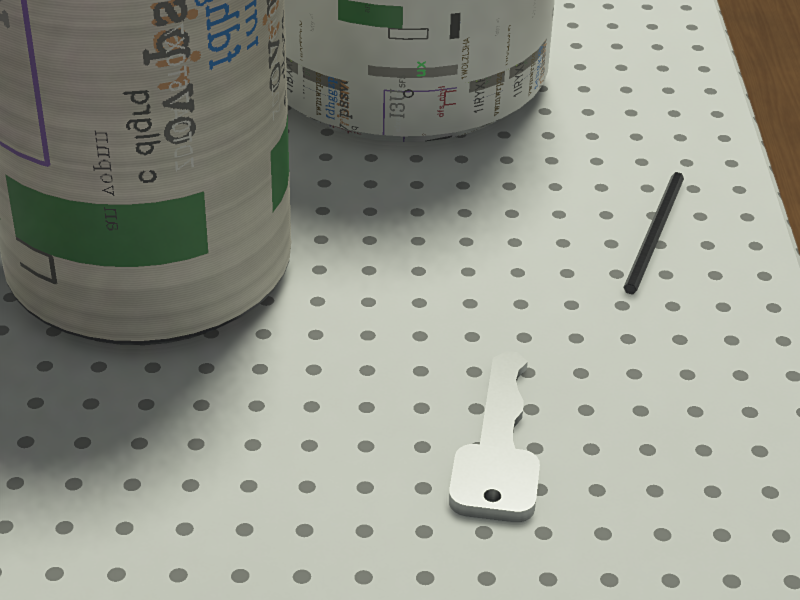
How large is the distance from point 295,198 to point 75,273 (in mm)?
84

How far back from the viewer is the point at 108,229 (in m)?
0.360

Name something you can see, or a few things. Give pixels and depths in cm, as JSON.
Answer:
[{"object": "key", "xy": [497, 455], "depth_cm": 35.6}]

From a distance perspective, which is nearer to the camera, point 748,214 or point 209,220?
point 209,220

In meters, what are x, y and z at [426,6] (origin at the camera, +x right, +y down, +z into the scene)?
(0.007, -0.079, 0.425)

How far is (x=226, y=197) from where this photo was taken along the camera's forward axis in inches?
14.39

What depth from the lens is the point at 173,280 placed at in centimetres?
37.2

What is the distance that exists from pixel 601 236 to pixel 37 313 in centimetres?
15.0

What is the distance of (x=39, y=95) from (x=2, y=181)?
0.035 meters

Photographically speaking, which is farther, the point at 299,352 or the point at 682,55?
the point at 682,55

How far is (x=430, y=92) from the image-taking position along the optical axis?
17.40 inches

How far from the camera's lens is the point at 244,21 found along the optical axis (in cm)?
34.3

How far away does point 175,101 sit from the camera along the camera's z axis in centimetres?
34.2

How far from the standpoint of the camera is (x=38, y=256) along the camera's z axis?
373 mm

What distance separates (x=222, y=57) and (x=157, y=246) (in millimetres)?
49

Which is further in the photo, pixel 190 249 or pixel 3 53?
pixel 190 249

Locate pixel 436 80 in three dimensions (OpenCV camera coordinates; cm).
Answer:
(1.0, -6.1, 44.0)

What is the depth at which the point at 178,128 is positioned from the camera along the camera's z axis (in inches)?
13.63
